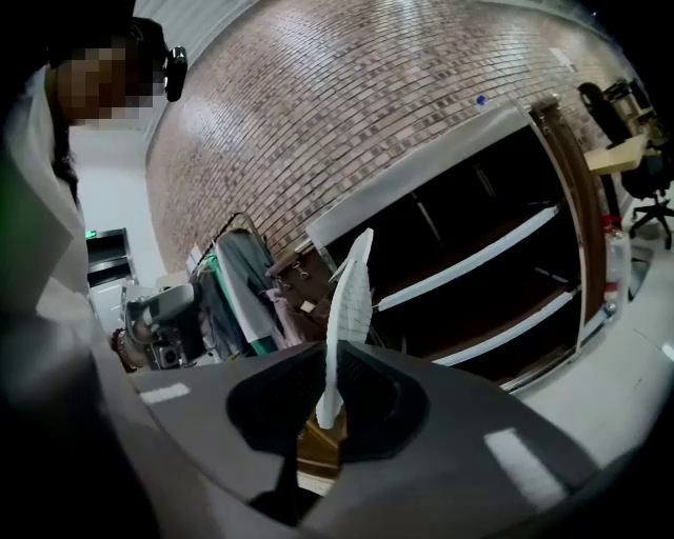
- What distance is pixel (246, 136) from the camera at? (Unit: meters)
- Somewhere near 0.917 m.
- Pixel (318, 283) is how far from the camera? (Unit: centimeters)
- 50.5 cm or so.
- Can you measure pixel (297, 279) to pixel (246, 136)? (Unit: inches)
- Around 48.5 in, point to point.
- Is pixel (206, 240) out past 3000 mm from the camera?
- No.
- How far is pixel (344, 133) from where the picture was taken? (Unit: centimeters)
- It's roughly 73.5 cm from the lens.
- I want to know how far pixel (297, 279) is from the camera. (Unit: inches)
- I'd say 20.8 in.
